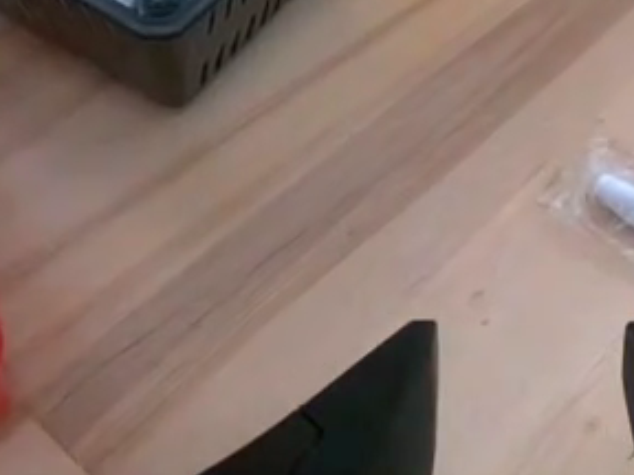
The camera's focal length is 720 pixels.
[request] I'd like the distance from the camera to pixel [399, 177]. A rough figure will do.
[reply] About 8 inches from the camera.
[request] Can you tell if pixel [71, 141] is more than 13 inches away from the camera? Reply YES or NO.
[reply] NO
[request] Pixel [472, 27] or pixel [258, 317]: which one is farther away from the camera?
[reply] It would be pixel [472, 27].
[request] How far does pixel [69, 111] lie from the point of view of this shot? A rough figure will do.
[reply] Looks like 8 inches.
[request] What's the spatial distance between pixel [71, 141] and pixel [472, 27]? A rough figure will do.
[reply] Best guess: 5 inches.
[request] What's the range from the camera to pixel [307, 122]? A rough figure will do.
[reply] I'd say 8 inches.
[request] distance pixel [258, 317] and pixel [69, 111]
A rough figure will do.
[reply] 3 inches or so.
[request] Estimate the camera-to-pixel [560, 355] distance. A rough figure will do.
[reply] 7 inches from the camera.
